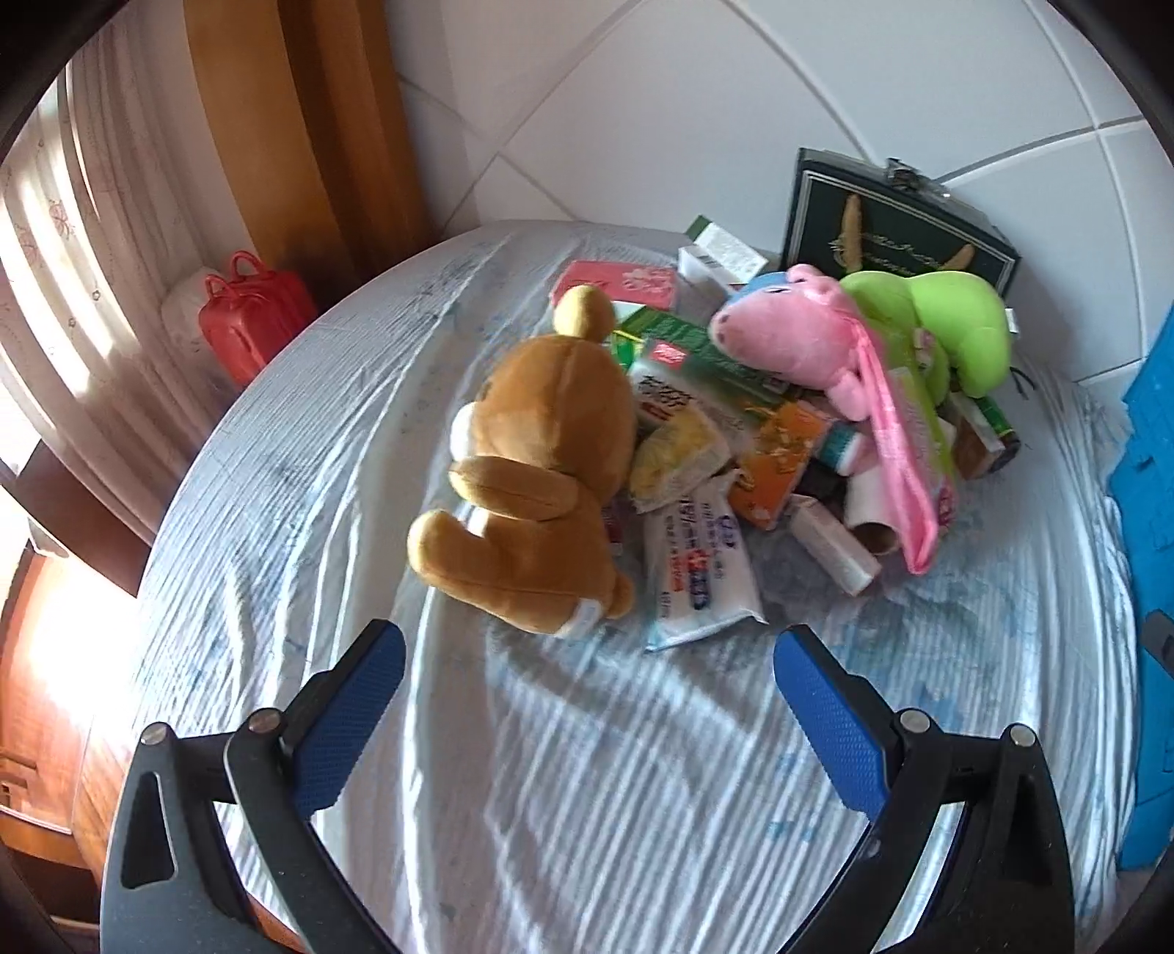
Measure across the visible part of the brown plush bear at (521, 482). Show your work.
Physical size ≈ 14.8 cm
Opposite edges: (520, 628), (523, 341)
Size in pixels = sqrt((523 - 520)^2 + (628 - 341)^2) = 287 px
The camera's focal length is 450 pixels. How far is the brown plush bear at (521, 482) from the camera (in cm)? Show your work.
Distance from the camera = focal length * physical size / size in pixels = 450 * 14.8 / 287 = 23.2 cm
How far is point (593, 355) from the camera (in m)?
0.23
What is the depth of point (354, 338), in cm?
47.2
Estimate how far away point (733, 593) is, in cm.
23.6
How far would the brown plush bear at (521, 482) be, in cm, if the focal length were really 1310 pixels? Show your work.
Distance from the camera = focal length * physical size / size in pixels = 1310 * 14.8 / 287 = 67.6 cm
